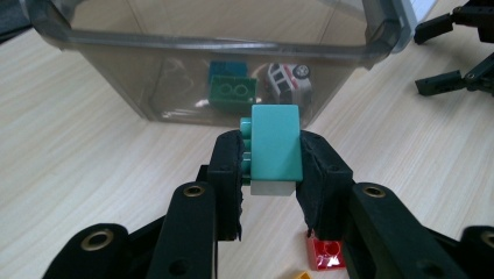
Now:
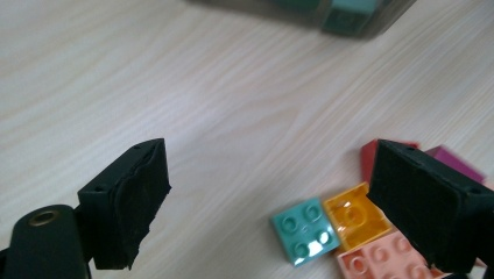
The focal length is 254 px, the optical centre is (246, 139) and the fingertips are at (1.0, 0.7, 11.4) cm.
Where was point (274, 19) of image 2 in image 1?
[220, 125]
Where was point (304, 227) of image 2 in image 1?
out of view
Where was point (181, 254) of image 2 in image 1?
out of view
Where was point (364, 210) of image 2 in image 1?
out of view
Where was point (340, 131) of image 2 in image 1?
[287, 218]
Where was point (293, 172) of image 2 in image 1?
[249, 265]
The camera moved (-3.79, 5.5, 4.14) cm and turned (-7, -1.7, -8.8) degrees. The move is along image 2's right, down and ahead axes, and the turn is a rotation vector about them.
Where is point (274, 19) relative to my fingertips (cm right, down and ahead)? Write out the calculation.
In image 1: (220, 125)
Lens distortion: small
With the camera's turn undone = (220, 125) rotated by (7, 1.7, 8.8) degrees = (232, 90)
Parallax in y = 90 − 19 = 71 px
Pixels from centre = 90 − 139 = -49 px
Depth = (focal length × move down − pixels from centre × move ahead) ÷ parallax = (254 × 5.5 − (-49) × 4.14) ÷ 71 = (1397 − (-202.86)) ÷ 71 = 1599.86 ÷ 71 = 22.5 cm
Right of the camera ≈ 2.5 cm
Down from the camera ≈ -10.8 cm
Offset = (right, down, depth) − fingertips = (2.5, -10.8, 22.5) − (1.0, 0.7, 11.4) = (1.5, -11.5, 11.1) cm
Would closing now pinch that exact spot? no
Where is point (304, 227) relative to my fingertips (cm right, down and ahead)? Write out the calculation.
In image 1: out of view, so can't triangulate
Estimated depth ≈ 15.3 cm
Right of the camera = (x − centre x) × depth ÷ focal length = (304 − 246) × 15.3 ÷ 254 = 3.5 cm
Down from the camera = (y − centre y) × depth ÷ focal length = (227 − 139) × 15.3 ÷ 254 = 5.3 cm
Offset = (right, down, depth) − fingertips = (3.5, 5.3, 15.3) − (1.0, 0.7, 11.4) = (2.5, 4.6, 3.9) cm
Would closing now pinch that exact spot? no
